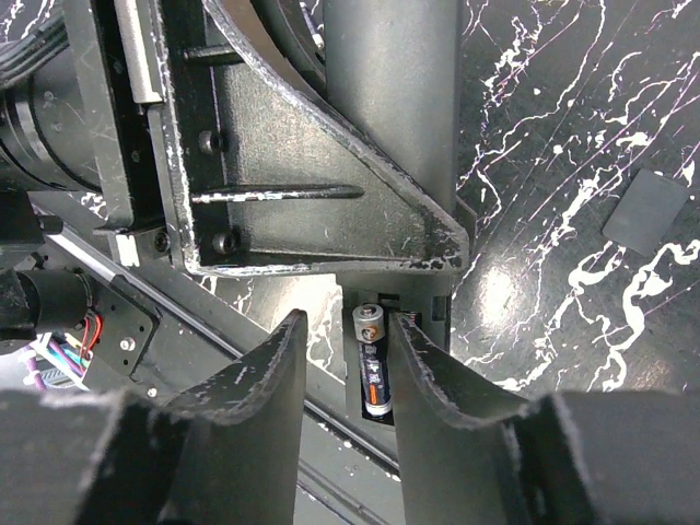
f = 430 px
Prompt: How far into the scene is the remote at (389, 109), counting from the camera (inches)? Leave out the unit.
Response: 4.6

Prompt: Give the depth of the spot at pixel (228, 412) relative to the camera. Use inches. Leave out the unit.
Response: 2.6

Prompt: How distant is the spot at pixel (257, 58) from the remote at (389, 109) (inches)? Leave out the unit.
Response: 1.4

